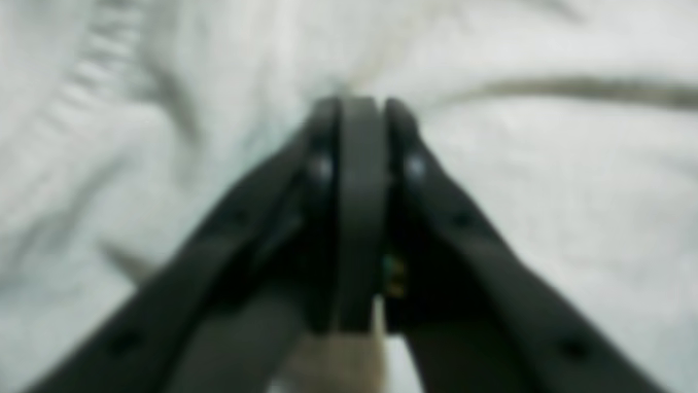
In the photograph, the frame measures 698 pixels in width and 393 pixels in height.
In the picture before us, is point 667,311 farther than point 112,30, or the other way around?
point 667,311

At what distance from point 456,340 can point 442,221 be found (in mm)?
17

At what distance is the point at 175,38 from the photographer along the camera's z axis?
4.68 inches

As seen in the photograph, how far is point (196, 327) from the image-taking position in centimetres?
6.7

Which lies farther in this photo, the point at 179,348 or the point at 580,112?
the point at 580,112

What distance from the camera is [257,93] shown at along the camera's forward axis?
0.408 feet

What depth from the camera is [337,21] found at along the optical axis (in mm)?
131

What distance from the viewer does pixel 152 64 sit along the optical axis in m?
0.119

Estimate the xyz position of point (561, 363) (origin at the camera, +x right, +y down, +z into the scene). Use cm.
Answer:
(2.3, 1.8, 6.2)

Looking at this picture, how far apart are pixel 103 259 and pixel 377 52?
0.253 ft

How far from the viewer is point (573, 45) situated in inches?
5.71

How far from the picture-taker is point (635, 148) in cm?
15.2

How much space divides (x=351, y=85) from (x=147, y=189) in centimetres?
5.2

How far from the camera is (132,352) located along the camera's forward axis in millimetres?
63

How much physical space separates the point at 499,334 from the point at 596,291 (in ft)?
0.329

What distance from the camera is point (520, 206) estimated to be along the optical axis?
0.478 feet

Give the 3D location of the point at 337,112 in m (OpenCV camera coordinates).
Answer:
(-0.002, -0.016, 0.107)

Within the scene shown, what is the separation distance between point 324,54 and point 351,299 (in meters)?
0.060

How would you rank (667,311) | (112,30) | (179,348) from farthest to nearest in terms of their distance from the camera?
(667,311)
(112,30)
(179,348)

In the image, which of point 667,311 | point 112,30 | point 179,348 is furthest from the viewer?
point 667,311

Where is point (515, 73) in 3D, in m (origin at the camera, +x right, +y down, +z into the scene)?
(0.042, -0.031, 0.141)

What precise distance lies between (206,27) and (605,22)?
0.104m

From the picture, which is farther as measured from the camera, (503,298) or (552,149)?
(552,149)
